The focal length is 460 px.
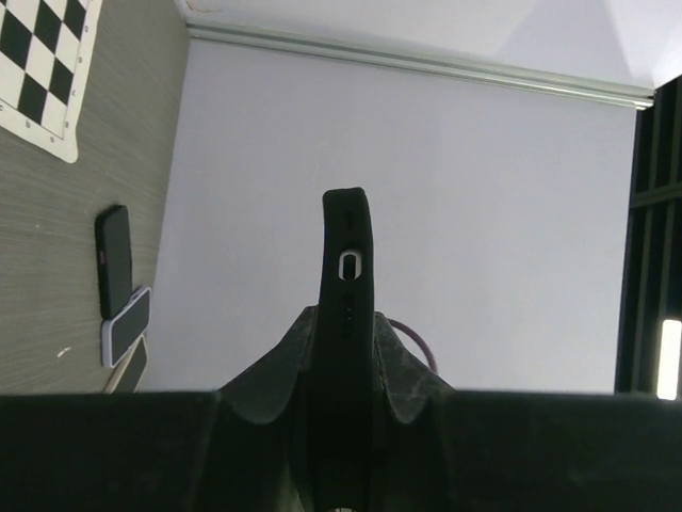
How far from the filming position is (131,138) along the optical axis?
663mm

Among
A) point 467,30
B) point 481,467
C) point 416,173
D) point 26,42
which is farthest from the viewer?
point 416,173

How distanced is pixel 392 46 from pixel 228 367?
27.28 inches

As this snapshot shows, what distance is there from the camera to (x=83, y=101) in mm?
523

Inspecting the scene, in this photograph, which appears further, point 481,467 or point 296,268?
point 296,268

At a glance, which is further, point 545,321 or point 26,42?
point 545,321

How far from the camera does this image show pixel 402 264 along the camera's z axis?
35.70 inches

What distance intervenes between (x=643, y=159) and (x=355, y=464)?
3.121 metres

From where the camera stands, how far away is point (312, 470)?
0.091m

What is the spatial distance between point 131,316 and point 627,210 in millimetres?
976

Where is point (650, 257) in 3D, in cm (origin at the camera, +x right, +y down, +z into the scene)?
(171.5, 0.9, 250.1)

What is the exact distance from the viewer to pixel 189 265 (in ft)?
2.859

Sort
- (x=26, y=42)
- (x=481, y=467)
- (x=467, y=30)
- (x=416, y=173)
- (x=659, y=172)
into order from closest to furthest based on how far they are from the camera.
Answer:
(x=481, y=467)
(x=26, y=42)
(x=467, y=30)
(x=416, y=173)
(x=659, y=172)

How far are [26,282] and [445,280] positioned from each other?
69.3cm

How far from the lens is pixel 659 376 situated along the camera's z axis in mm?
2327

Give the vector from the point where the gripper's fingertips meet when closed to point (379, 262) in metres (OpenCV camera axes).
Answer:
(0.077, -0.005, 0.754)

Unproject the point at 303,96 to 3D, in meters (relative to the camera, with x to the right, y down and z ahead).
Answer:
(-0.074, -0.313, 0.904)

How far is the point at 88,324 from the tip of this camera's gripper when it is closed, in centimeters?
56.4

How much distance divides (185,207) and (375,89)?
1.435 ft

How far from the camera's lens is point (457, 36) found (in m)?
0.839

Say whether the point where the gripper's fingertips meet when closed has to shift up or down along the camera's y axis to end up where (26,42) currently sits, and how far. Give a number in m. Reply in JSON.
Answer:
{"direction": "up", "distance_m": 0.211}

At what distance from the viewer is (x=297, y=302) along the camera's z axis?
0.886 meters

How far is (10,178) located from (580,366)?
3.239ft

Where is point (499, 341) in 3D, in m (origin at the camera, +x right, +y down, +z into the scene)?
(0.318, 0.172, 0.917)

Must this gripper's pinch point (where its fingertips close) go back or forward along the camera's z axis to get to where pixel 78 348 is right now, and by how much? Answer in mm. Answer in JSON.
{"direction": "forward", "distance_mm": 431}

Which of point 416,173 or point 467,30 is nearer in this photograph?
point 467,30

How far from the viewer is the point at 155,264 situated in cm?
82.9
